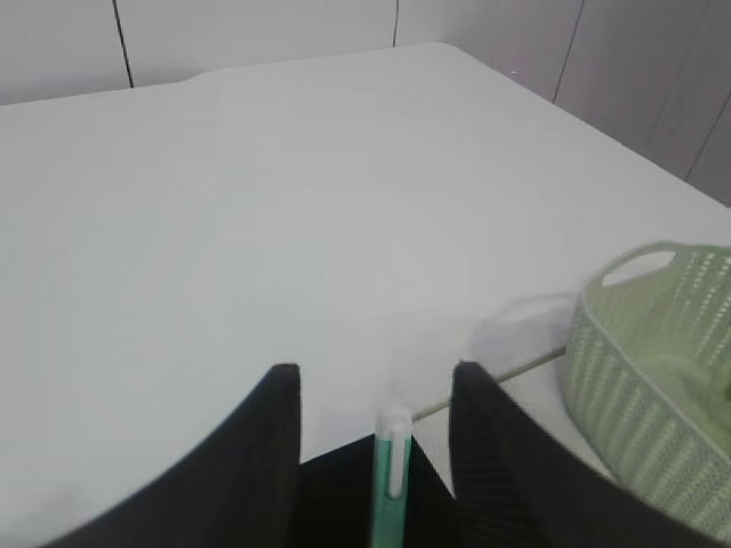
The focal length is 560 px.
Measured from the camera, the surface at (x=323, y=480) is 228mm away.
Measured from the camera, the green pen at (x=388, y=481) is 230mm away.
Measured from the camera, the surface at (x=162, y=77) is 743mm away.
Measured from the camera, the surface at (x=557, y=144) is 677mm away.
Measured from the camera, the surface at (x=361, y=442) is 241mm away.
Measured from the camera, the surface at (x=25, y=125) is 628mm away.
